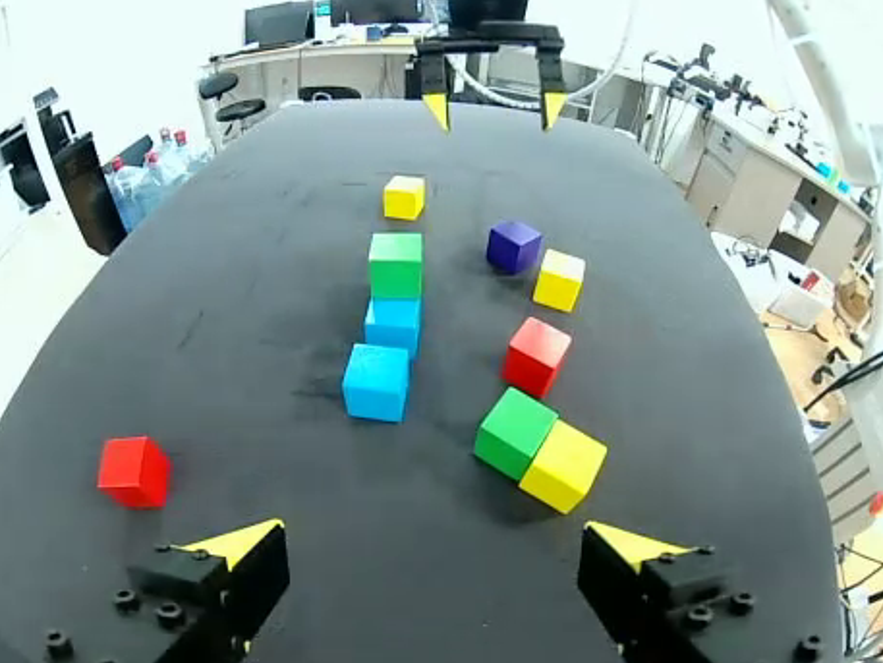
Quick check: width of the blue cube at (377, 375)? Answer in centimeters. Roughly is fine.
3

How far away does the yellow cube at (565, 466) sit from the point where this was shot? Answer in centimeters. Roughly is fine.
18

Is the breadth of the green cube at (514, 430) smaller than 1.3cm? Reply YES or NO.
NO

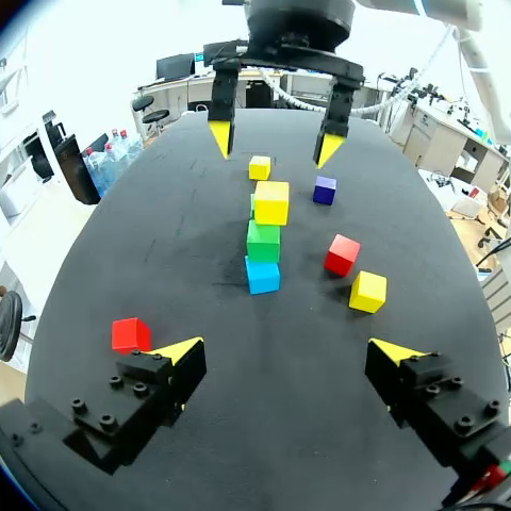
How far away does the yellow cube at (371, 287) sit from the point where this was shot? Answer in centimeters. Roughly is fine.
21

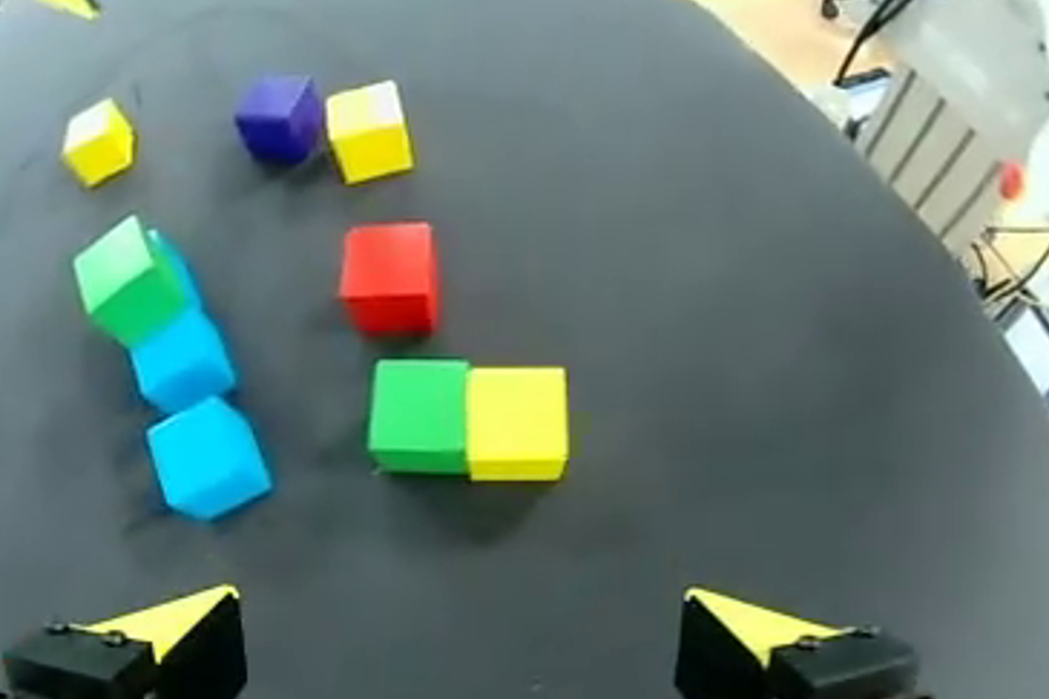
How far away does the yellow cube at (518, 424) sit from the point where this was shot? Answer in centimeters. Roughly is fine.
19

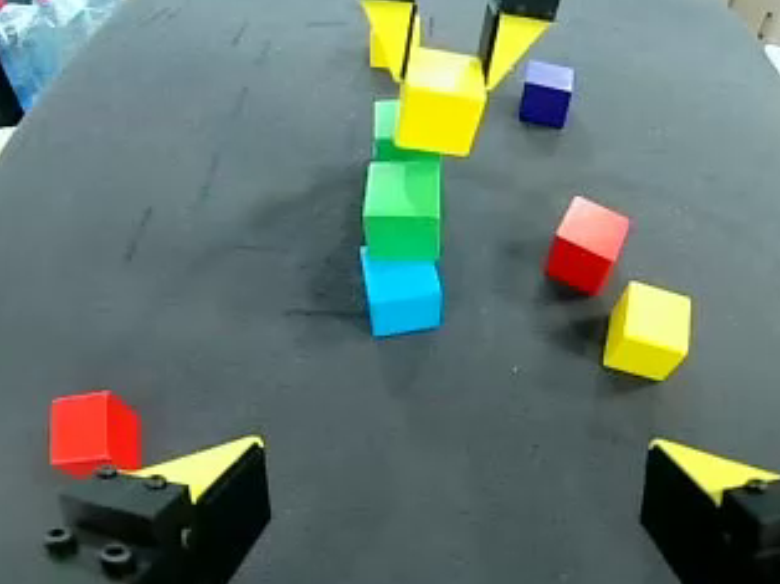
How far away does the green cube at (406, 185) sit from the point where this was shot? Answer in centimeters. Roughly is fine.
21

